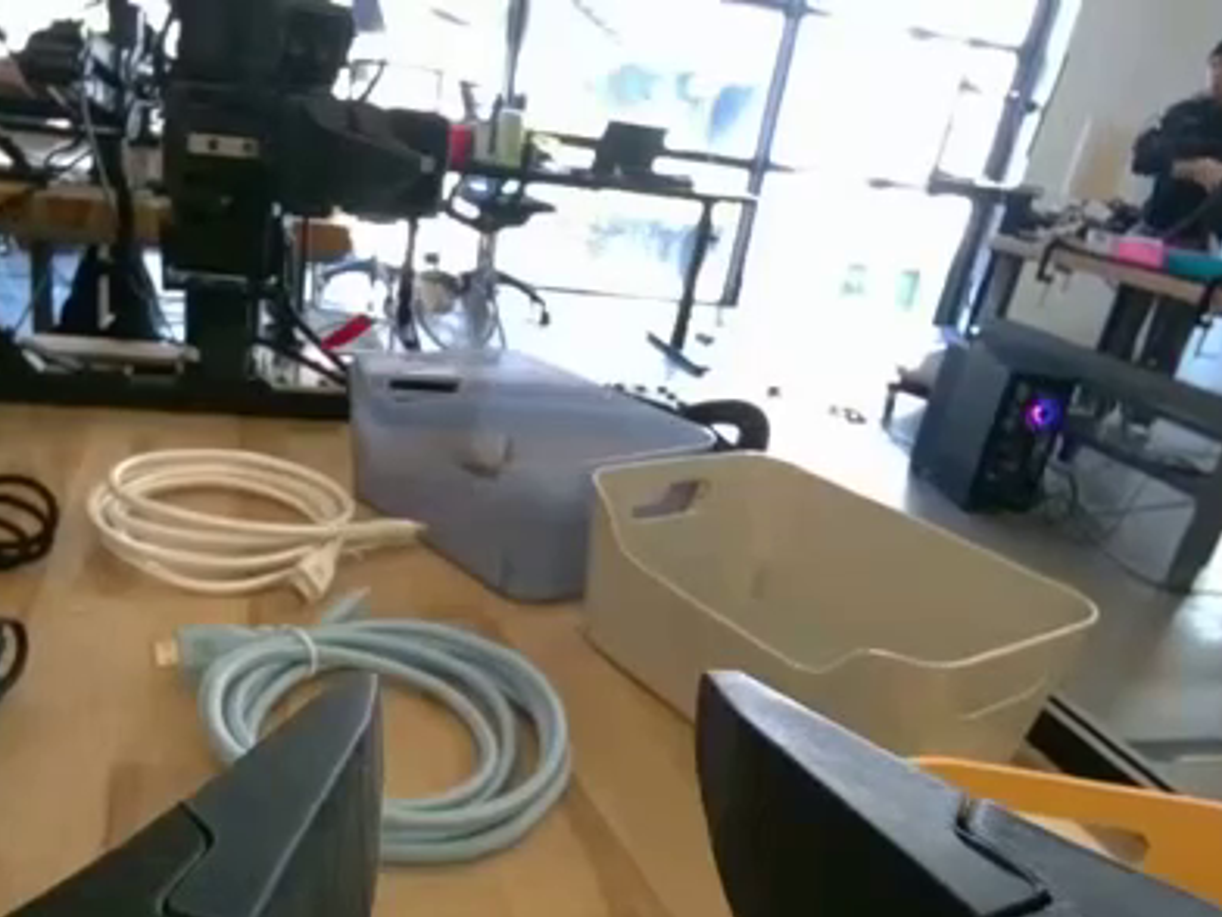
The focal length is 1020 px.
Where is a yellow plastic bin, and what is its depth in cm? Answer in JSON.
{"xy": [771, 578], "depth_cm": 55.1}
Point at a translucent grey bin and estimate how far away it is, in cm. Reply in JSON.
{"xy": [487, 497], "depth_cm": 53.4}
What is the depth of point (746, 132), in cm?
437.0
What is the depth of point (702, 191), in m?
4.318
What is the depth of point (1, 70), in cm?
206.9
